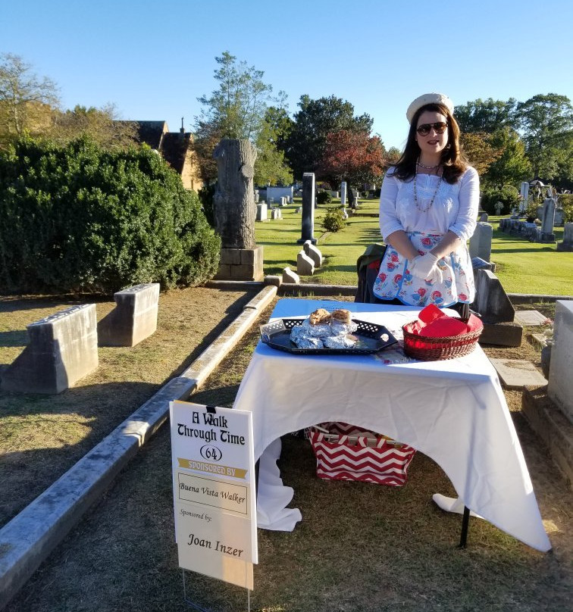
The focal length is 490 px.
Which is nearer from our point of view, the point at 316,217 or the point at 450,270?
the point at 450,270

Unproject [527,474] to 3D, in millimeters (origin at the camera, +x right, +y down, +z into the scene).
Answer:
(999, 700, 2016)

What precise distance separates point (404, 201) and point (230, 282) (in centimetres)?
554

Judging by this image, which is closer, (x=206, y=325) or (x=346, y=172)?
(x=206, y=325)

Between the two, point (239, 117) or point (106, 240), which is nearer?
point (106, 240)

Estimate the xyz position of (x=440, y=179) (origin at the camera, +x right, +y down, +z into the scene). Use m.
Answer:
(0.91, -0.75, 2.88)

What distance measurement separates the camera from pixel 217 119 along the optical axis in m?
38.1

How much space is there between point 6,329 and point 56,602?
14.1ft

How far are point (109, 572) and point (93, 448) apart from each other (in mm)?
1076

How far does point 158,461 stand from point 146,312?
8.21 feet

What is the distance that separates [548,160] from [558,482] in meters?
60.3

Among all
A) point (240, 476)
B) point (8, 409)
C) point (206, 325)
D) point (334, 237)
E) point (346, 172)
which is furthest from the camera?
point (346, 172)

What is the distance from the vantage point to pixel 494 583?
6.68 ft

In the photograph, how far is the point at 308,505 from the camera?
2557 mm

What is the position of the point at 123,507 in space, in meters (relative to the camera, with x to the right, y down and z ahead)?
(-0.86, 1.06, 2.57)

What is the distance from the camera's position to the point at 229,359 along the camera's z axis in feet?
15.7

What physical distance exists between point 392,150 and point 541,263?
4813 cm

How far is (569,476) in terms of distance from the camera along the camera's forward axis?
273cm

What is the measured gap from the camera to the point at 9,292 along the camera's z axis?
7.02 meters

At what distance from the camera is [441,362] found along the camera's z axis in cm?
211

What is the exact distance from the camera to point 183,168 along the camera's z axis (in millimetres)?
37531

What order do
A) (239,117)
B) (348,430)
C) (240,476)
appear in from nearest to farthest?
(240,476), (348,430), (239,117)

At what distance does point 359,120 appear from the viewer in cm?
6100
